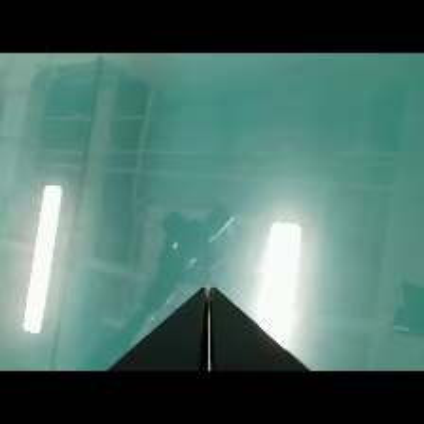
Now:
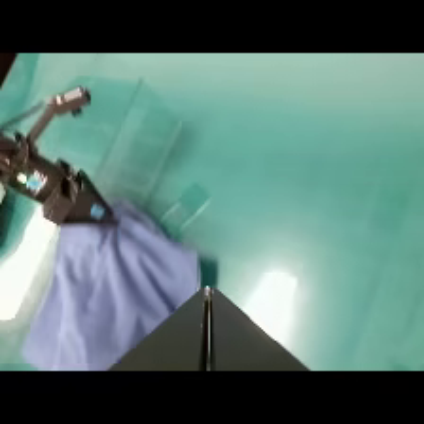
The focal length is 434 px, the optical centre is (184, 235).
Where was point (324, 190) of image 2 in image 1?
[240, 136]
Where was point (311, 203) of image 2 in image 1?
[229, 156]
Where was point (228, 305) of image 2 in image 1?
on the gripper
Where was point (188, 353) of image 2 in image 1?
on the gripper
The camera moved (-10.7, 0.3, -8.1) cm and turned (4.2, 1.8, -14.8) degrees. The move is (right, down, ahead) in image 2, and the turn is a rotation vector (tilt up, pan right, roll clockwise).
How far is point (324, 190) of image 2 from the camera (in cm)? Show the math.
In image 1: (240, 136)
Lens distortion: small
With the camera's turn undone = (240, 136) rotated by (-4.2, -1.8, 14.8) degrees = (245, 184)
Shift in x = 245 - 324 = -79 px
Pixels from centre = 245 - 184 = 61 px
Depth = (focal length * move right - pixels from centre * move ahead) / shift = (434 * (-10.7) - 61 * (-8.1)) / (-79) = (-4643.8 - (-494.1)) / (-79) = -4149.7 / (-79) = 52.5 cm
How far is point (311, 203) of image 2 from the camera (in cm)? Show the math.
In image 1: (229, 156)
Lens distortion: small
With the camera's turn undone = (229, 156) rotated by (-4.2, -1.8, 14.8) degrees = (229, 200)
Shift in x = 229 - 311 = -82 px
Pixels from centre = 229 - 184 = 45 px
Depth = (focal length * move right - pixels from centre * move ahead) / shift = (434 * (-10.7) - 45 * (-8.1)) / (-82) = (-4643.8 - (-364.5)) / (-82) = -4279.3 / (-82) = 52.2 cm
